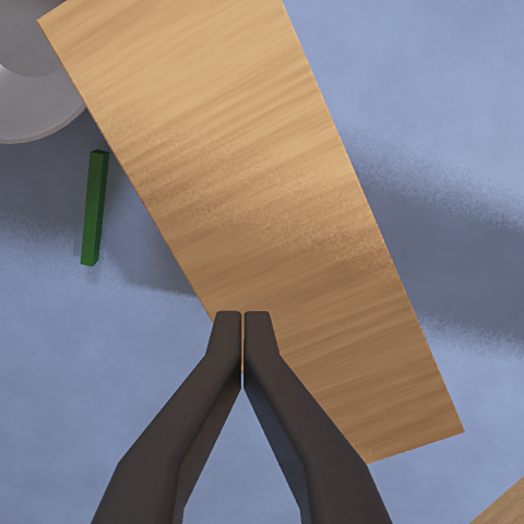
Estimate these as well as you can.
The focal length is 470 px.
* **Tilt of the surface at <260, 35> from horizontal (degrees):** 0 deg
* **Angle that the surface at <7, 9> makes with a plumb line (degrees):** 90 deg
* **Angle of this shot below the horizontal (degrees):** 69 deg
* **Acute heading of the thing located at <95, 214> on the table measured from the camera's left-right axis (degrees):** 77 deg
